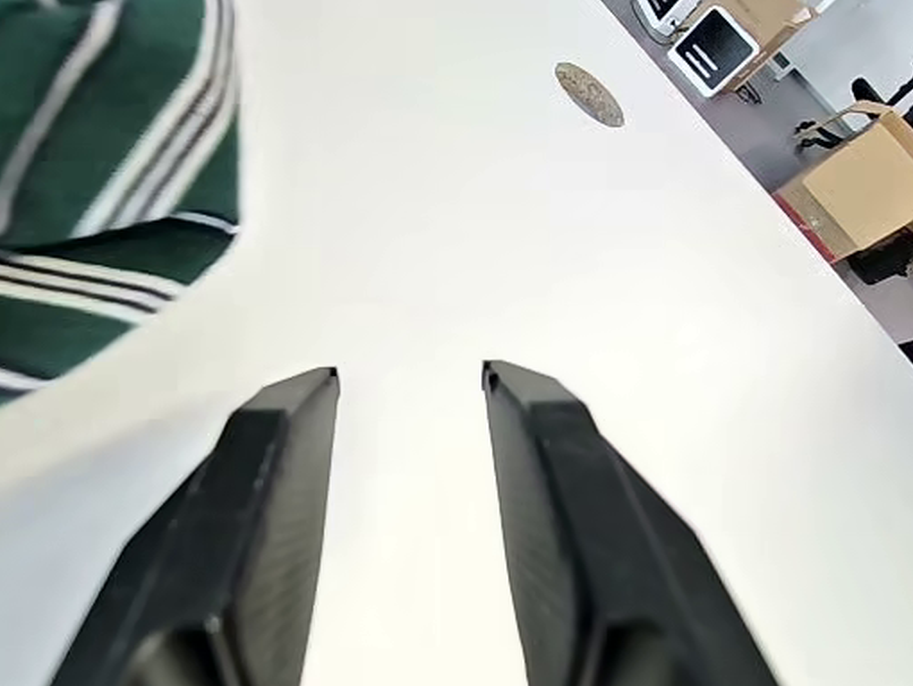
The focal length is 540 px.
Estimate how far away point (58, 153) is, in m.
0.09
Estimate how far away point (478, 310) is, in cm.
21.5
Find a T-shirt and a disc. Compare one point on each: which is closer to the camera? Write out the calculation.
T-shirt: pixel (22, 149), depth ≈ 8.9 cm
Disc: pixel (591, 92), depth ≈ 36.4 cm
Comparison: 8.9 < 36.4
Closer to the camera: T-shirt
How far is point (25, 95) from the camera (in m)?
0.09
